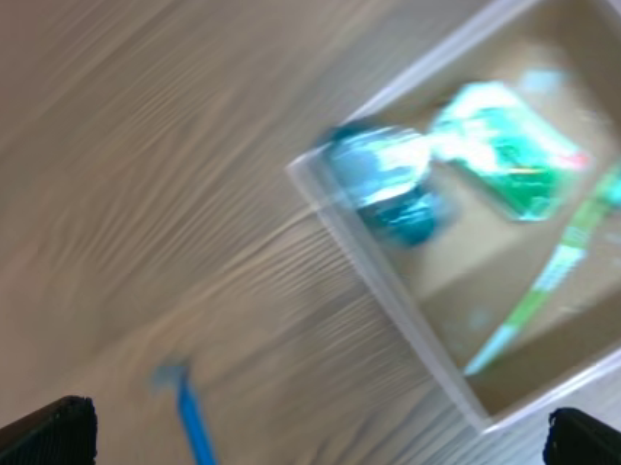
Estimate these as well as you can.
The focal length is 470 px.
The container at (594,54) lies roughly 0.30 m from the fingertips.
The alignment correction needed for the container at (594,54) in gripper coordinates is 0.17 m to the right and 0.06 m up.
